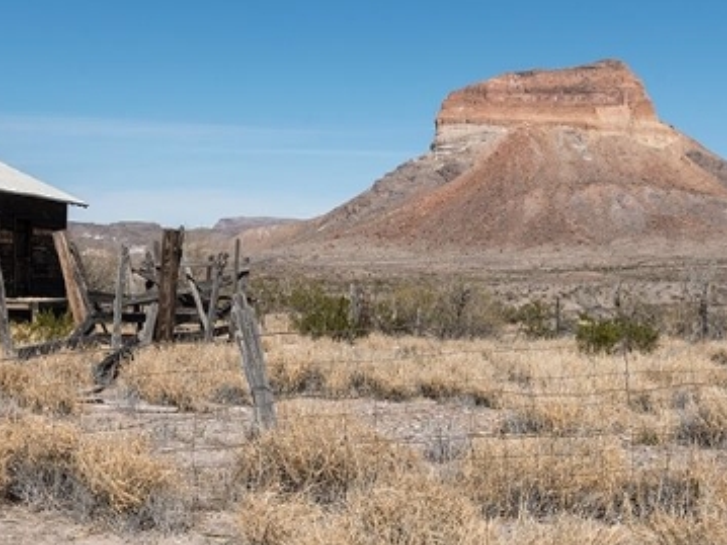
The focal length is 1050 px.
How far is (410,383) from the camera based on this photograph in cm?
1330

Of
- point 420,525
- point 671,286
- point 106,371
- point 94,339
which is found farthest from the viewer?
point 671,286

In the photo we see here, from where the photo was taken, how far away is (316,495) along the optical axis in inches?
292

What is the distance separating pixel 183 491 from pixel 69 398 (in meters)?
3.52

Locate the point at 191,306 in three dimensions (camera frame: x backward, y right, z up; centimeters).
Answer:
(-1727, -286, -57)

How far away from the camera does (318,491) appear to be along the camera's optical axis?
7.46 meters

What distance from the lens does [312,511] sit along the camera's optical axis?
6512mm

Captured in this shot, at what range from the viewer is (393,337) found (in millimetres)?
20625

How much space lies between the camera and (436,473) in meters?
7.69

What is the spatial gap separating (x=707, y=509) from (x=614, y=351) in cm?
1149

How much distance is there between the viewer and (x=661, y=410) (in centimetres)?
1121

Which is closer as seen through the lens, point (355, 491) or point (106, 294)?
point (355, 491)

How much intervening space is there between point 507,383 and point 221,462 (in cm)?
643

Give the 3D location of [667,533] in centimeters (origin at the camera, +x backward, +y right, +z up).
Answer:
(-613, 166, -144)

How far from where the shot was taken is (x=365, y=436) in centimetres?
812

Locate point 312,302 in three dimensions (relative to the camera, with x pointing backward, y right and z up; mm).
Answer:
(-20935, -1026, -600)

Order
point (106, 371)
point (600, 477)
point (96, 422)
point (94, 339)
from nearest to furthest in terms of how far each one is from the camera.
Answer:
point (600, 477) → point (96, 422) → point (106, 371) → point (94, 339)

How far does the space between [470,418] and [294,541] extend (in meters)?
5.96

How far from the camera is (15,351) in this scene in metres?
13.6

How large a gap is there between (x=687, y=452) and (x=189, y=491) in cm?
436

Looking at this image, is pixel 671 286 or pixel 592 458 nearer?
pixel 592 458

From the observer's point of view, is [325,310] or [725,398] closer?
[725,398]

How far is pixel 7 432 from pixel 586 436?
4.89 metres
